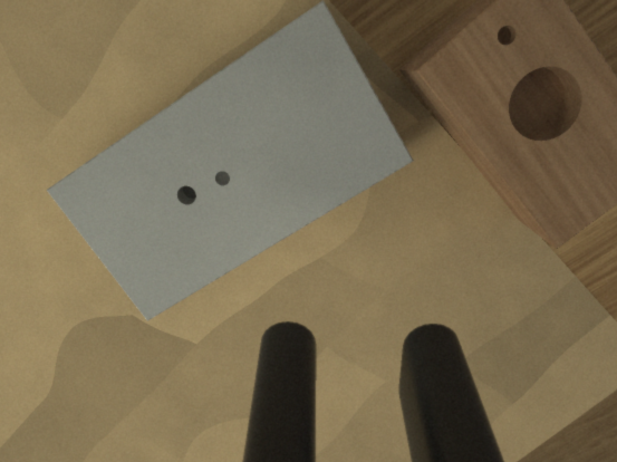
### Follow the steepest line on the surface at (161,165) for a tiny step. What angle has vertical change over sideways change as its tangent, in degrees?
0°.

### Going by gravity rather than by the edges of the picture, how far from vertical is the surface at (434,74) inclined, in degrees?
90°.

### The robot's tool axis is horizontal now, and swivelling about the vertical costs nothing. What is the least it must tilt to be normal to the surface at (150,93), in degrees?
90°.

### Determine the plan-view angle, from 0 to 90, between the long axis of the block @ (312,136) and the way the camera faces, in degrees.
56°.

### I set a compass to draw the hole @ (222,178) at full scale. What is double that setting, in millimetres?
5mm.

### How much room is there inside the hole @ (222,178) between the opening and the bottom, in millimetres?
4mm.

